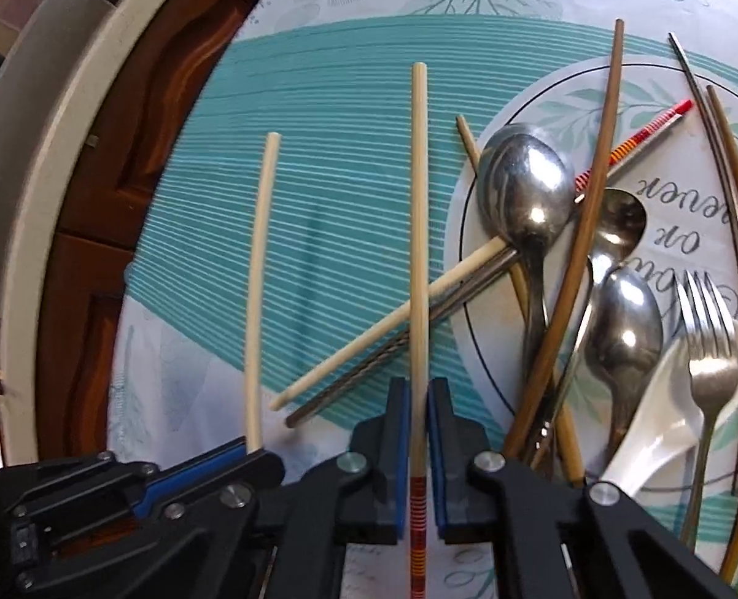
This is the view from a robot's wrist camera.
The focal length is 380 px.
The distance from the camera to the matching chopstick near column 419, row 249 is 118mm.
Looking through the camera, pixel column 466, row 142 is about 153mm away.
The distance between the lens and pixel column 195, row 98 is 365mm.
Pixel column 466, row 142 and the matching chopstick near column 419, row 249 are 70mm apart.
